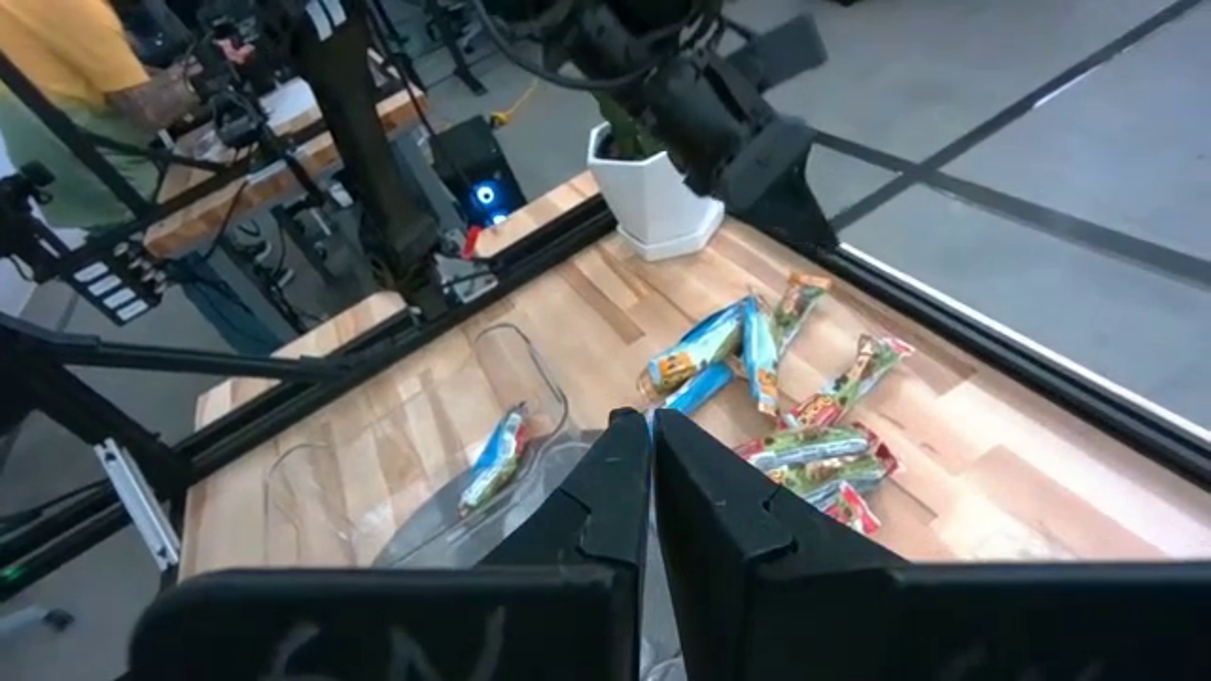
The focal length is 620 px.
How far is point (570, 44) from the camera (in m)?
0.361
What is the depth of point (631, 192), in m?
0.669
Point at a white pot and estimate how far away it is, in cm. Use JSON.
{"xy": [670, 220], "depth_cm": 69.2}
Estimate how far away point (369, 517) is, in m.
0.594
